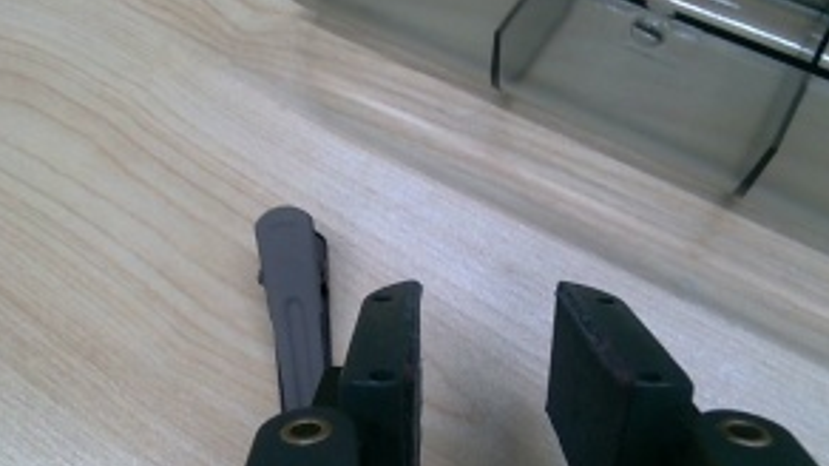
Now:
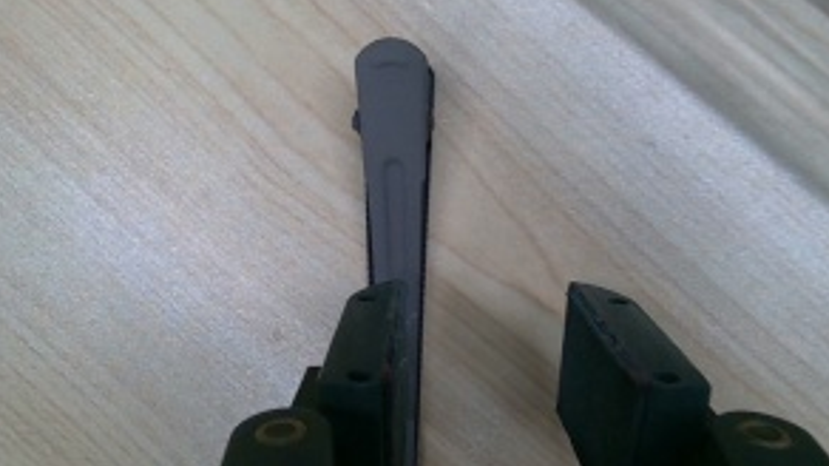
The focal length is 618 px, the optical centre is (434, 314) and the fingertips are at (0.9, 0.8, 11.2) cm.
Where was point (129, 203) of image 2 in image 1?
[59, 377]
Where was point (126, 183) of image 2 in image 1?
[58, 360]
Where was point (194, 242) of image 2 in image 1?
[119, 404]
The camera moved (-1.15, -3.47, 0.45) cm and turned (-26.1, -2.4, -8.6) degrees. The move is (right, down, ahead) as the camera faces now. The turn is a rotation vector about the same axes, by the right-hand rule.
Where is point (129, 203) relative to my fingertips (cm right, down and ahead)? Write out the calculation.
Match in image 1: (59, 377)
Lens distortion: small
With the camera's turn undone = (59, 377) rotated by (26.1, 2.4, 8.6) degrees = (82, 28)
Parallax in y = 28 − 203 = -175 px
Pixels from centre = 28 − 314 = -286 px
Depth = (focal length × move down − pixels from centre × move ahead) / parallax = (618 × (-3.47) − (-286) × 0.45) / (-175) = (-2144.46 − (-128.7)) / (-175) = -2015.76 / (-175) = 11.5 cm
Right of the camera = (x − centre x) × depth / focal length = (129 − 434) × 11.5 / 618 = -5.7 cm
Down from the camera = (y − centre y) × depth / focal length = (203 − 314) × 11.5 / 618 = -2.1 cm
Offset = (right, down, depth) − fingertips = (-5.7, -2.1, 11.5) − (0.9, 0.8, 11.2) = (-6.6, -2.9, 0.3) cm
Is that point where the fingertips would close? no
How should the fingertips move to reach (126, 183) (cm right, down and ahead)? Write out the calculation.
Match in image 1: (58, 360)
Lens distortion: small
With the camera's turn undone = (58, 360) rotated by (26.1, 2.4, 8.6) degrees = (79, 8)
Parallax in y = 8 − 183 = -175 px
Pixels from centre = 8 − 314 = -306 px
Depth = (focal length × move down − pixels from centre × move ahead) / parallax = (618 × (-3.47) − (-306) × 0.45) / (-175) = (-2144.46 − (-137.7)) / (-175) = -2006.76 / (-175) = 11.5 cm
Right of the camera = (x − centre x) × depth / focal length = (126 − 434) × 11.5 / 618 = -5.7 cm
Down from the camera = (y − centre y) × depth / focal length = (183 − 314) × 11.5 / 618 = -2.4 cm
Offset = (right, down, depth) − fingertips = (-5.7, -2.4, 11.5) − (0.9, 0.8, 11.2) = (-6.6, -3.2, 0.3) cm
Is that point where the fingertips would close? no
